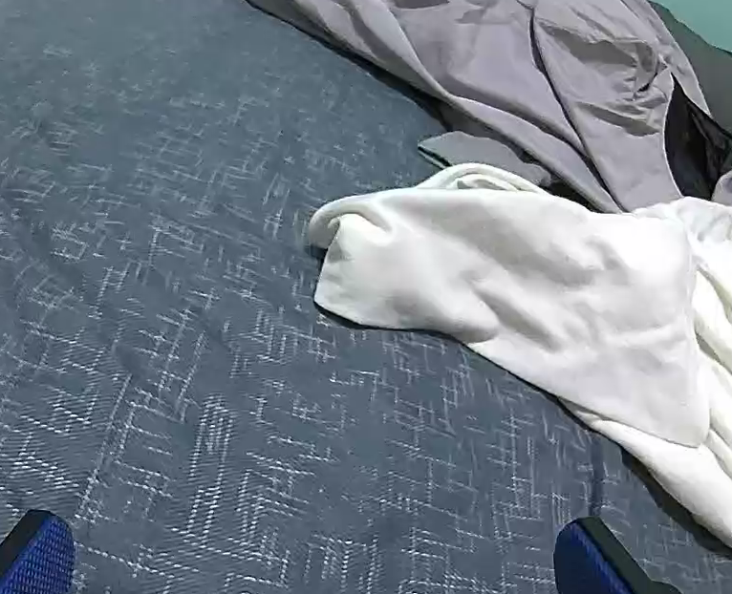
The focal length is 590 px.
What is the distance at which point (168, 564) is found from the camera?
0.15m

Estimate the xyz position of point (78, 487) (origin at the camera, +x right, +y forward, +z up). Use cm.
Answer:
(-8.3, 15.0, -5.5)

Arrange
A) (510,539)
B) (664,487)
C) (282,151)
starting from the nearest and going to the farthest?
1. (510,539)
2. (664,487)
3. (282,151)

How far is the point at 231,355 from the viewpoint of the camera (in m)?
0.21

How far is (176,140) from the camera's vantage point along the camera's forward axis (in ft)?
0.96

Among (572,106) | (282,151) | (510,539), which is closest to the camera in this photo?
(510,539)

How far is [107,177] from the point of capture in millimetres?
251

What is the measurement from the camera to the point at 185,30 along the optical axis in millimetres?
415

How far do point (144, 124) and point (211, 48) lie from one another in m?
0.14

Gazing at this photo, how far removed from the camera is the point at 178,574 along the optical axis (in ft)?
0.48

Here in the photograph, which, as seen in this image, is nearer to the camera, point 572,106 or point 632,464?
point 632,464

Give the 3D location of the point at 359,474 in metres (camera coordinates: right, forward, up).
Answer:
(-0.002, 0.192, -0.059)

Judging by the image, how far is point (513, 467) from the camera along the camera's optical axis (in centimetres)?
22.2

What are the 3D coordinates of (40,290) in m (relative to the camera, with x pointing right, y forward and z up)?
(-0.117, 0.190, 0.004)

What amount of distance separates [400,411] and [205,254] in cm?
10.2

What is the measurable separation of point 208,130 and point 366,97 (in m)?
0.15

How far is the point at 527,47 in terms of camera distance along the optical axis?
0.49 metres

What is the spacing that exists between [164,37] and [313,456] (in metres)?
0.34

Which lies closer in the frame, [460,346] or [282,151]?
[460,346]

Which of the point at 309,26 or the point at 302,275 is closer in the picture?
the point at 302,275

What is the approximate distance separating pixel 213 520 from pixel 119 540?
1.13 inches

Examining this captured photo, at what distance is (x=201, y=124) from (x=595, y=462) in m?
0.27

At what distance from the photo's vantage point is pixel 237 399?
0.636 feet
